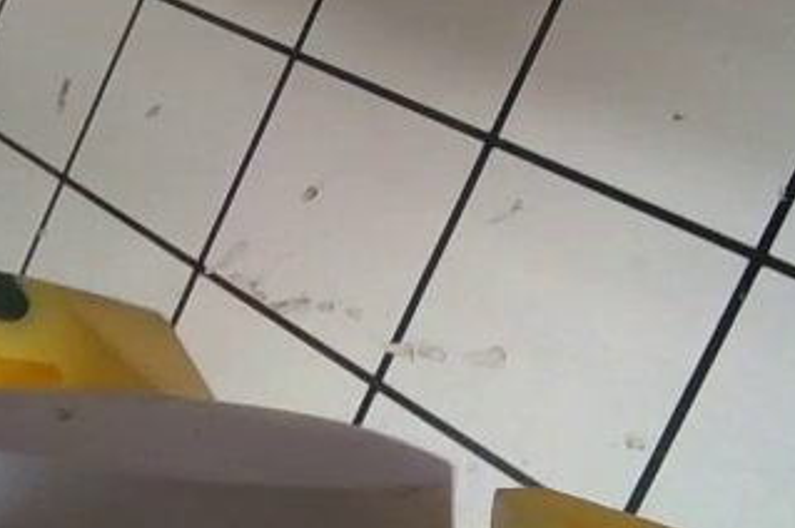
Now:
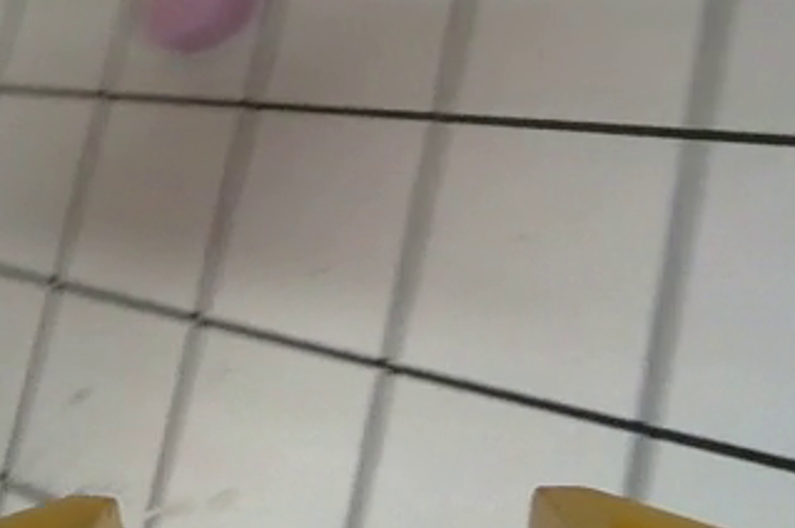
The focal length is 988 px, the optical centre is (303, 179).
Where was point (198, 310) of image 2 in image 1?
[493, 129]
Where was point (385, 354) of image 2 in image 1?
[762, 243]
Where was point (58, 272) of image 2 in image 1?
[301, 42]
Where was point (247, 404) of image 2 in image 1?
[546, 257]
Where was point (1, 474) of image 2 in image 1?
[196, 258]
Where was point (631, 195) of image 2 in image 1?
out of view
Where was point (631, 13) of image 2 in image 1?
out of view
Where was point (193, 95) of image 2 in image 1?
out of view
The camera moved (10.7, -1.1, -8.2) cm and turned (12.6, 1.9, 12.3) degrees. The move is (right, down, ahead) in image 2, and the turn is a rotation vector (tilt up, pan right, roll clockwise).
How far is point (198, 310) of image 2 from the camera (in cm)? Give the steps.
In image 1: (493, 129)
Lens distortion: small
Without the rotation = (493, 129) rotated by (-12.6, -1.9, -12.3) degrees = (469, 310)
Parallax in x = 469 - 198 = 271 px
Pixels from centre = 469 - 303 = 166 px
Depth = (focal length * move right - pixels from centre * move ahead) / parallax = (988 * 10.7 - 166 * (-8.2)) / 271 = (10571.6 - (-1361.2)) / 271 = 11932.8 / 271 = 44.0 cm
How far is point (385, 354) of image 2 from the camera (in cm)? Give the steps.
In image 1: (762, 243)
Lens distortion: small
Without the rotation = (762, 243) rotated by (-12.6, -1.9, -12.3) degrees = (762, 364)
Parallax in x = 762 - 385 = 377 px
Pixels from centre = 762 - 303 = 459 px
Depth = (focal length * move right - pixels from centre * move ahead) / parallax = (988 * 10.7 - 459 * (-8.2)) / 377 = (10571.6 - (-3763.8)) / 377 = 14335.4 / 377 = 38.0 cm
